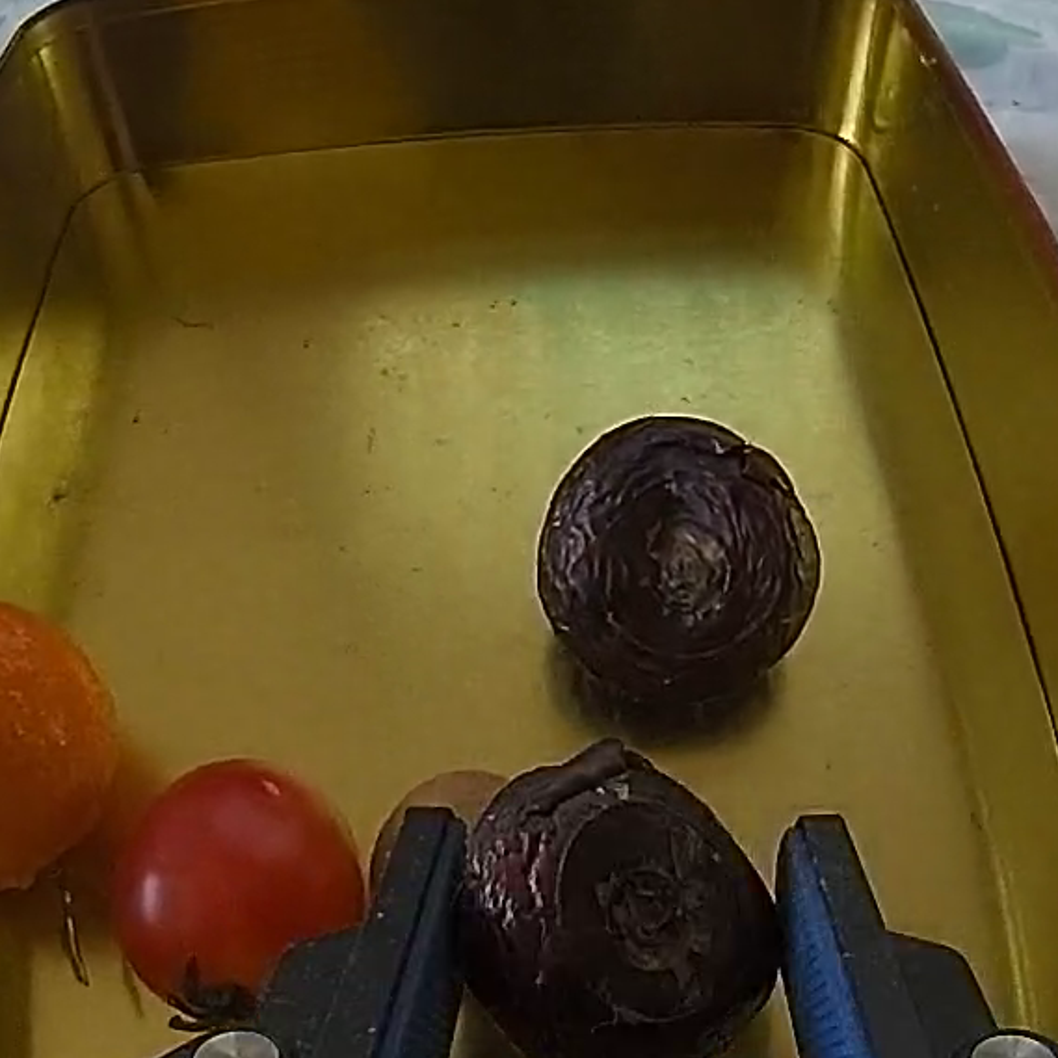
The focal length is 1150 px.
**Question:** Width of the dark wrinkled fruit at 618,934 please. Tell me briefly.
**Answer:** 3.3 centimeters wide.

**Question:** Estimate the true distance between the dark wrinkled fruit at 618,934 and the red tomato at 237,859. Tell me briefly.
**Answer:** Just about 4.8 centimeters.

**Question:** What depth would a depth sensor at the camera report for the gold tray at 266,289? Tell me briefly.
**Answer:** I'd say 20.9 centimeters.

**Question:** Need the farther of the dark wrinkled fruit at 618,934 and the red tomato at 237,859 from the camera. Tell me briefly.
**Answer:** the red tomato

